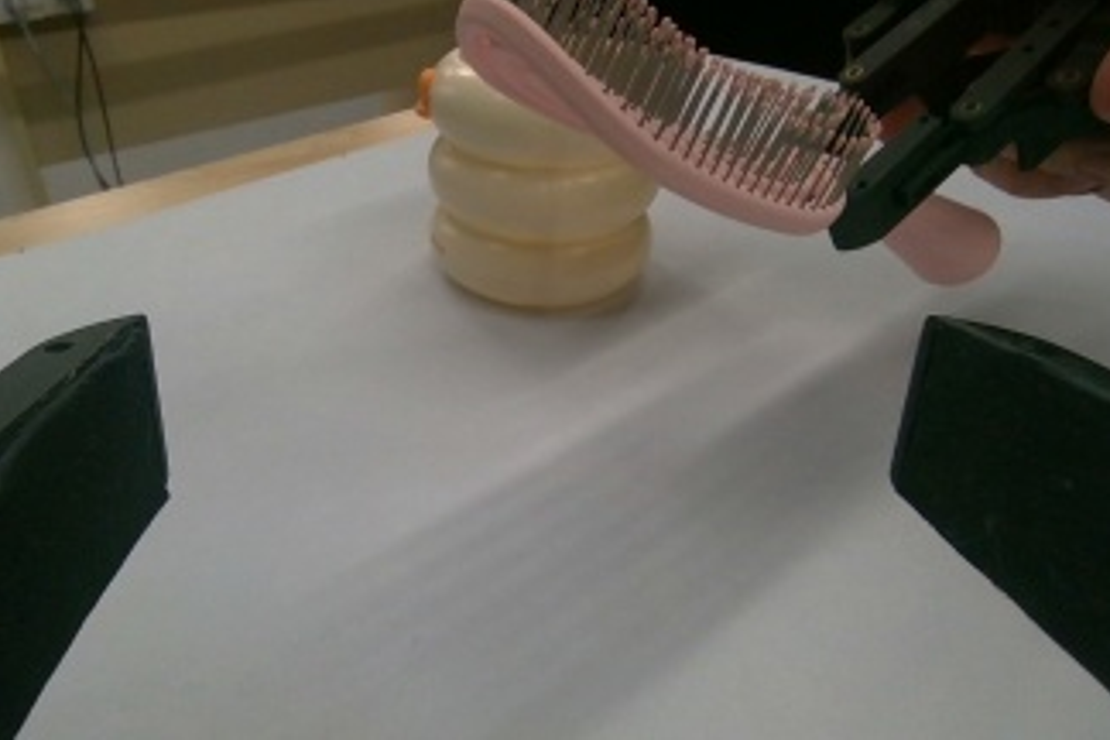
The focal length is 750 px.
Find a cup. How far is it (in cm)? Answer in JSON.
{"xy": [529, 190], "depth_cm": 29.7}
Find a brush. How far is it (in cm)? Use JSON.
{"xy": [649, 87], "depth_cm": 17.5}
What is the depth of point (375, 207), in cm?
42.9
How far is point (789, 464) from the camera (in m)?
0.253
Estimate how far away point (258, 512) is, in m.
0.240
